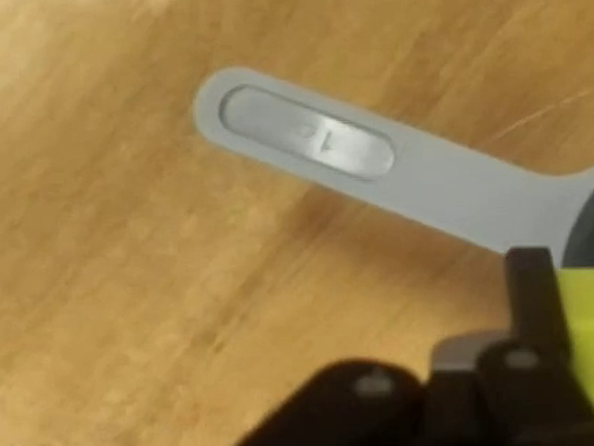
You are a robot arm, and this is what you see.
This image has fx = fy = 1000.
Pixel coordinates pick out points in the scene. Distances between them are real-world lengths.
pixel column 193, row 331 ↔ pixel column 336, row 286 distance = 39 mm
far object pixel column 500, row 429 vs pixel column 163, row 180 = pixel column 163, row 180
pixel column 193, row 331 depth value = 273 mm
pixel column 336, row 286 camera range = 269 mm
